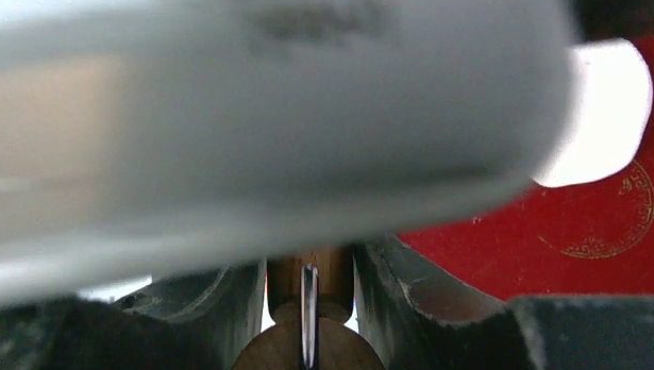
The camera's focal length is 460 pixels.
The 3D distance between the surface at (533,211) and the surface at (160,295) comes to 270 millimeters.
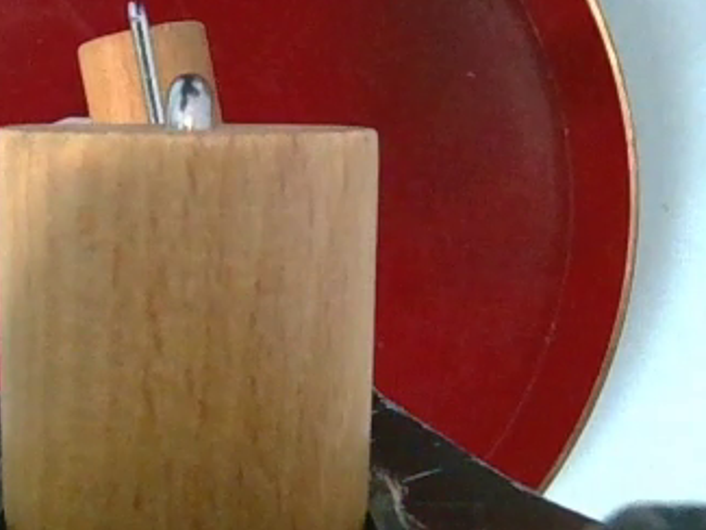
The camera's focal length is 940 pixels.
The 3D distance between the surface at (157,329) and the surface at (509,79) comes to 257 millimeters.
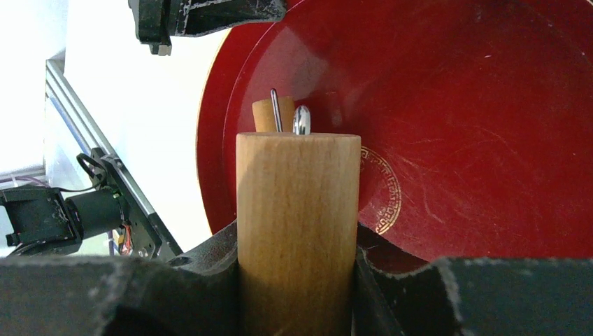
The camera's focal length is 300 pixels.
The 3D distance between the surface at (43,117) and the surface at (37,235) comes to 396 millimeters.
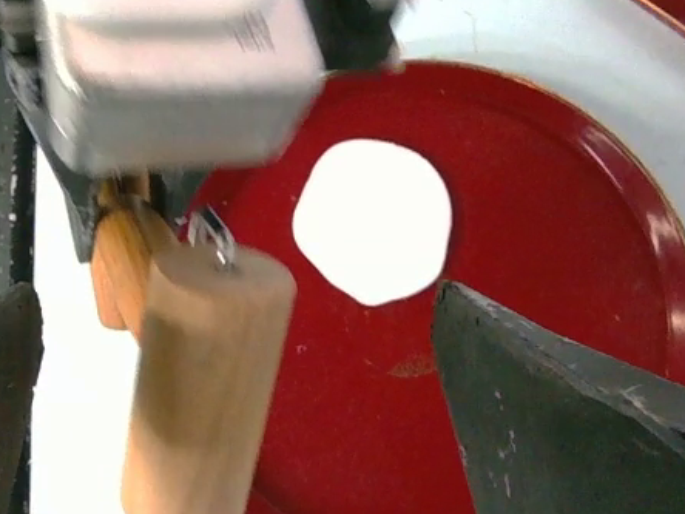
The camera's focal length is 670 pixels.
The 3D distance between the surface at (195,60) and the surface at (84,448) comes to 405 millimeters.
